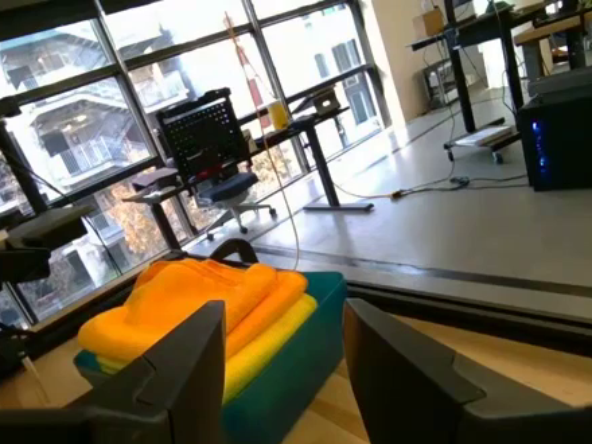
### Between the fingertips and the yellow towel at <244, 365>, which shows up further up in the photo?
the fingertips

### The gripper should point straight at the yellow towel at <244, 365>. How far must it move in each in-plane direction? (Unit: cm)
left: 1.5 / down: 14.7

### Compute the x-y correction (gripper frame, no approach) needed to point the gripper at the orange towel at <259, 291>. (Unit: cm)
left: 0.3 / down: 12.1

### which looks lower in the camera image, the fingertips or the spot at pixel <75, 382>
the spot at pixel <75, 382>

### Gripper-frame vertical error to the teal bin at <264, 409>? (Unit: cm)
down: 17.0

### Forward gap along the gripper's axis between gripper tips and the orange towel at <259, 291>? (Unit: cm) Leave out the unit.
25.5

